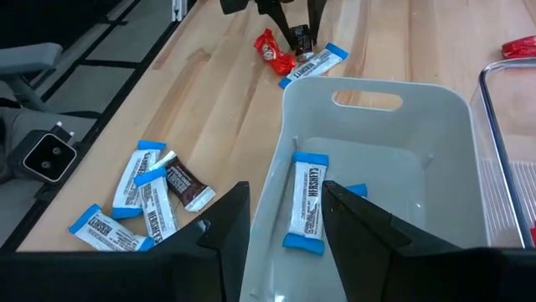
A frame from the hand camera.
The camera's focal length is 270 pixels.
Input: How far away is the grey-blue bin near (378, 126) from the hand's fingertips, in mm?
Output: 176 mm.
